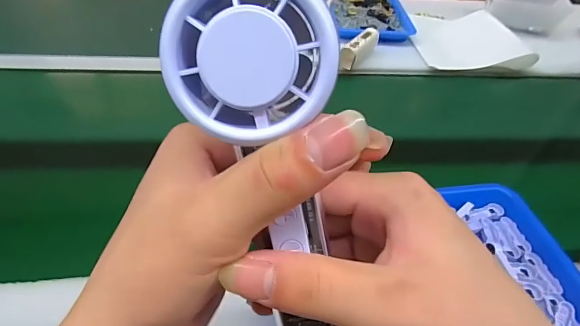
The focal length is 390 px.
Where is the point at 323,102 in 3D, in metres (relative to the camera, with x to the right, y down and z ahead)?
(0.011, -0.020, 0.129)

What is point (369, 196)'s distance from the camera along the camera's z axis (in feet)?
0.573

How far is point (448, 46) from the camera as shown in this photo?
92.6cm

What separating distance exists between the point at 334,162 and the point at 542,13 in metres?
1.036

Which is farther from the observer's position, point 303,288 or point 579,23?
point 579,23

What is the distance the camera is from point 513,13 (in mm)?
919

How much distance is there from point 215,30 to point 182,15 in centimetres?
1.2

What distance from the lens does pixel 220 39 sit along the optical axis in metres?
0.121

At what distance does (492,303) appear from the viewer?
15.2cm

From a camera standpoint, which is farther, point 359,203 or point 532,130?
point 532,130

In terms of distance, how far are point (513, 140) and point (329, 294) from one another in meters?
1.060

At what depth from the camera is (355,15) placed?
2.838 ft

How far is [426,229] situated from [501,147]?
40.73 inches

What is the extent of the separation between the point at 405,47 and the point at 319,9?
2.440ft

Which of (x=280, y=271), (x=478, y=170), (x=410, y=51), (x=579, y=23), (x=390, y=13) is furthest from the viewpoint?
(x=478, y=170)

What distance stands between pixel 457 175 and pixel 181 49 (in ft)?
3.885

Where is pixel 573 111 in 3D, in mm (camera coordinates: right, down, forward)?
(644, -118, 917)

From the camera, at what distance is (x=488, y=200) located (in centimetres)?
51.5

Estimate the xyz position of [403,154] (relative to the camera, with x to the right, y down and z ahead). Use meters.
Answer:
(0.358, -0.028, 1.246)

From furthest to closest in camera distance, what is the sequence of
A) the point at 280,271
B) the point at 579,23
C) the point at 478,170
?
the point at 478,170 → the point at 579,23 → the point at 280,271

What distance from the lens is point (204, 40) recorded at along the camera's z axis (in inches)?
4.76

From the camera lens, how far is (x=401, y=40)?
32.16 inches

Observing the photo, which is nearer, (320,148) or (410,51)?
(320,148)
